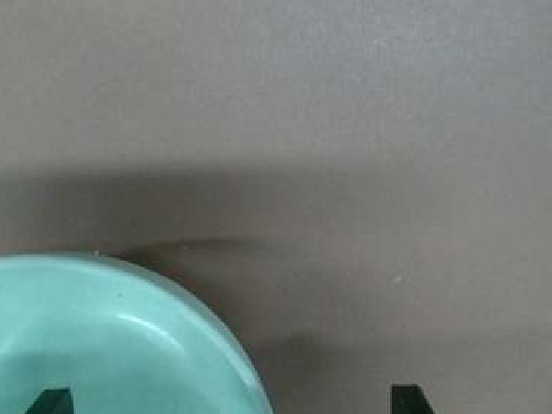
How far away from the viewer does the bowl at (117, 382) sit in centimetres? Around 20.7 centimetres.
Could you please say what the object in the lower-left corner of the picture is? A mint-green bowl
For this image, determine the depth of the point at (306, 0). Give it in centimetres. The camera is 18.7 centimetres from the point at (306, 0).
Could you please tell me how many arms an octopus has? An octopus has eight arms.
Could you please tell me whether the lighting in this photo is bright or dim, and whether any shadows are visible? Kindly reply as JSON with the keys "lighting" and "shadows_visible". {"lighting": "dim", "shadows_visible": true}
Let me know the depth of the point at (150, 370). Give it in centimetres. Somewhere near 20.6 centimetres.
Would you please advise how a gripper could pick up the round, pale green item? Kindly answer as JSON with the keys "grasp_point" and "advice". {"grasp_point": "rim", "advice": "Place one finger inside and one outside the rim, close gently, and keep it level while lifting."}
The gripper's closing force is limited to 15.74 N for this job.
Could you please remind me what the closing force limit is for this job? 15.74 N
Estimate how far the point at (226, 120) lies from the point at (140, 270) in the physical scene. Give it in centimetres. Around 5.8 centimetres, point to point.
